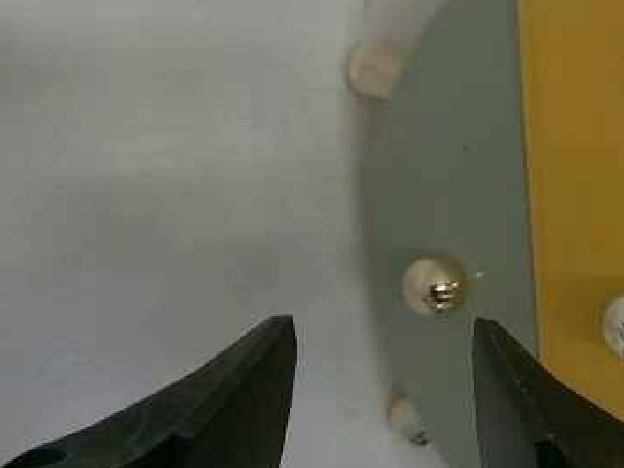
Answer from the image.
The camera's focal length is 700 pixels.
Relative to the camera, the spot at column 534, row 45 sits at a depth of 20.2 centimetres.
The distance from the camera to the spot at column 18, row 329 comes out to 21.9 centimetres.
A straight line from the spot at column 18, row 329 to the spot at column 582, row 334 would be 17.0 centimetres long.
